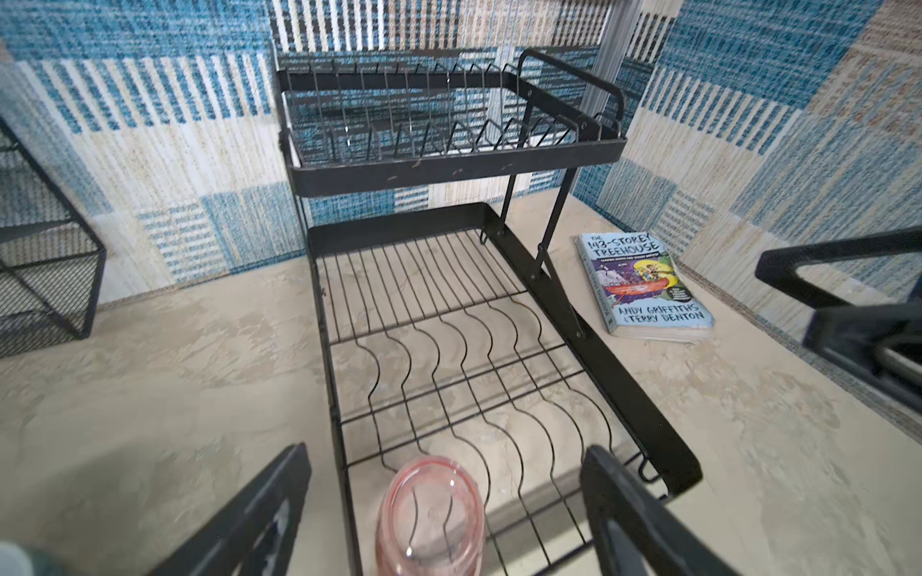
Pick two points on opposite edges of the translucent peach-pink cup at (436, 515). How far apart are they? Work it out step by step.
Physical size ≈ 6.2 cm
Endpoints: (379, 515), (484, 515)
Apparent size = 484 - 379 = 105 px
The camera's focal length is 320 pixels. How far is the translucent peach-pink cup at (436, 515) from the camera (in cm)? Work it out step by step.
Depth = focal length · physical size / apparent size = 320 · 6.2 / 105 = 18.9 cm
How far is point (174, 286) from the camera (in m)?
0.448
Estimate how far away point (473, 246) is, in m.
0.540
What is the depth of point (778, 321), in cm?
49.9
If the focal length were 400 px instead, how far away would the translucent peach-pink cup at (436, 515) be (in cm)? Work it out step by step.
Depth = focal length · physical size / apparent size = 400 · 6.2 / 105 = 23.6 cm
